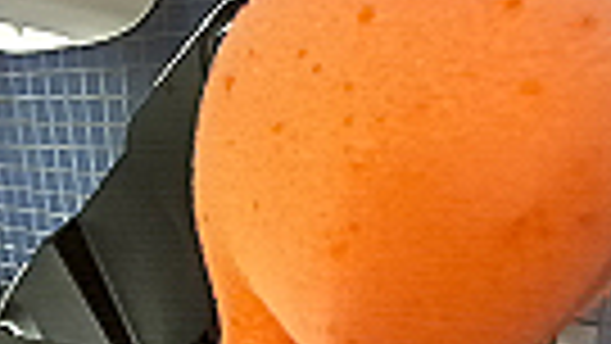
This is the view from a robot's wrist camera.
Taking depth into account, the spot at pixel (61, 246) and the spot at pixel (160, 282) are 5.7 in apart.
The spot at pixel (151, 138) lies at roughly 16.2 in from the camera.
Relative to the camera, the spot at pixel (183, 219) sits at a depth of 16.8 in.
The spot at pixel (119, 24) has a depth from the camera of 26.9 in.
Along the camera's viewing axis, the spot at pixel (61, 246) is 19.2 in out.
